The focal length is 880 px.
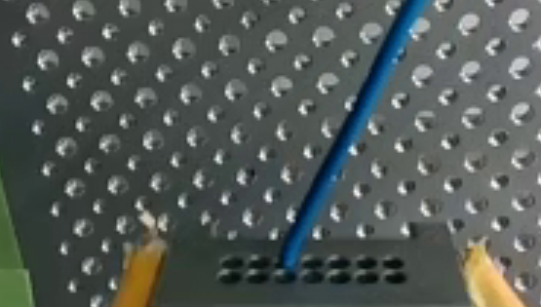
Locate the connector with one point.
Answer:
(314, 290)

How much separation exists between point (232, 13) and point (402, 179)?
0.103 m

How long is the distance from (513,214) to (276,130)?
0.363 feet

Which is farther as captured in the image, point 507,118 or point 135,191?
point 135,191

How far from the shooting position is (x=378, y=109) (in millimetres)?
374

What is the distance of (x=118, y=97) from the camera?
386 mm

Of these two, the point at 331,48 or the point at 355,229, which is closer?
the point at 331,48

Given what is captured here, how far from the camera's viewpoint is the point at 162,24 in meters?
0.372

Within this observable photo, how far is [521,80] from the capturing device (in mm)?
362

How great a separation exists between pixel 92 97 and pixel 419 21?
14.5 cm

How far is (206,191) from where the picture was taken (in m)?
0.397

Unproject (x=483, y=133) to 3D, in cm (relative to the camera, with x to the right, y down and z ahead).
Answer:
(9.1, -0.9, 37.2)

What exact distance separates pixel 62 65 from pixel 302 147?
0.110 metres

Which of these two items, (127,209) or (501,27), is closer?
(501,27)

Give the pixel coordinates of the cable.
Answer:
(407, 24)

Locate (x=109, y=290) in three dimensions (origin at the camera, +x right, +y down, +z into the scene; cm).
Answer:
(-7.7, 6.6, 42.2)

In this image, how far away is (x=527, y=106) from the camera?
36.9 centimetres

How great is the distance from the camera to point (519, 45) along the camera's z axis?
0.357 metres

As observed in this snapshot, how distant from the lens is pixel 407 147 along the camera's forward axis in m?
0.381
